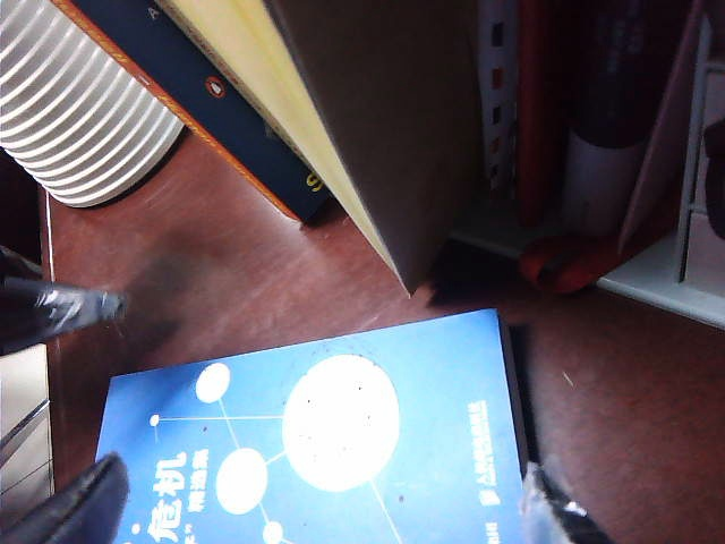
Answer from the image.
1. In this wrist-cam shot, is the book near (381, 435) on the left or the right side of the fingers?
right
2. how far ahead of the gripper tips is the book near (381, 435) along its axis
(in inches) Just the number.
3.6
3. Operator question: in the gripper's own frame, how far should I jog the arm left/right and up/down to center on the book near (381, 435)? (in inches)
right 0.5, down 3.8
